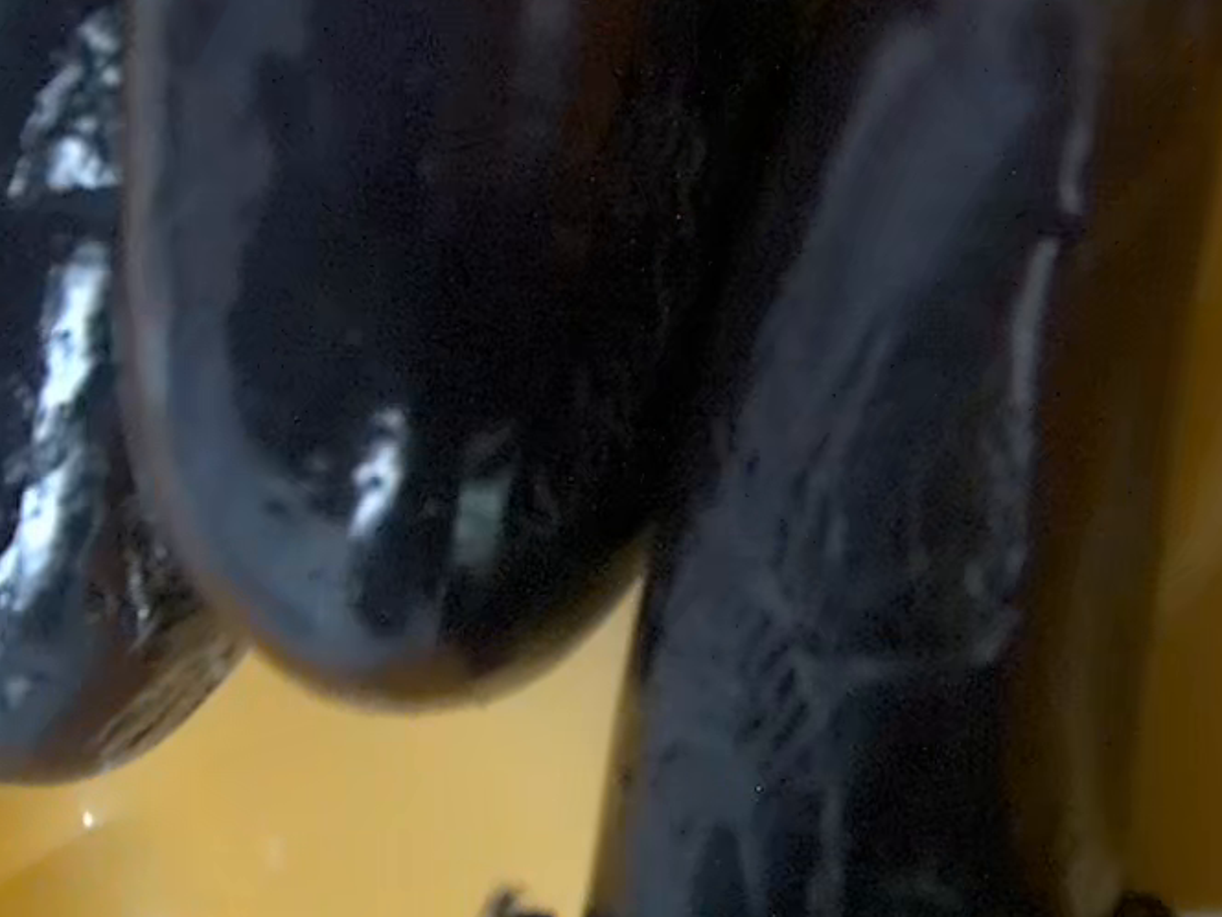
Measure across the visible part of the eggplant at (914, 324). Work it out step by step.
Physical size ≈ 2.6 cm
Edge pixels: (727, 298), (1177, 361)
Size in the image = √((1177 - 727)² + (361 - 298)²) = 454 px
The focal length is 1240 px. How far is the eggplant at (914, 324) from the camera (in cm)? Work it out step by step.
Distance = focal length × physical size / size in the image = 1240 × 2.6 / 454 = 7.1 cm
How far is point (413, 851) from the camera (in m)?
0.156
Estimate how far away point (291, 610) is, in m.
0.076
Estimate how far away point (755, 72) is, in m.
0.076
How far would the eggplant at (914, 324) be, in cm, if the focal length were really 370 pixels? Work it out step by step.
Distance = focal length × physical size / size in the image = 370 × 2.6 / 454 = 2.1 cm
